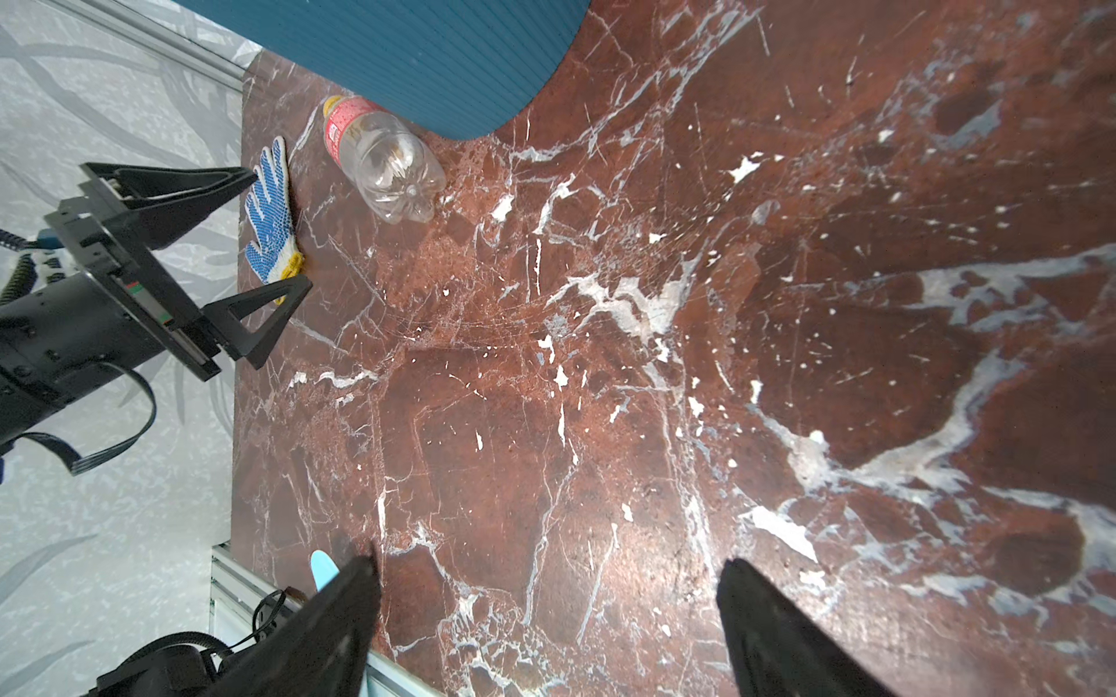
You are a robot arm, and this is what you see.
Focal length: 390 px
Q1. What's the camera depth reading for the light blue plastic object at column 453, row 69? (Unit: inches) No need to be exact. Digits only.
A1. 9

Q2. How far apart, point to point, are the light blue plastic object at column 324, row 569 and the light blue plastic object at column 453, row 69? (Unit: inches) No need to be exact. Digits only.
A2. 16

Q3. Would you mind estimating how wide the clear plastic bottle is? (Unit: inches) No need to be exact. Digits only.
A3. 2

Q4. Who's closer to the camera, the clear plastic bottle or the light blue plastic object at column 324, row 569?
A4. clear plastic bottle

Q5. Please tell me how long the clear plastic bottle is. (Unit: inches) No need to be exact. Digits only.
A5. 5

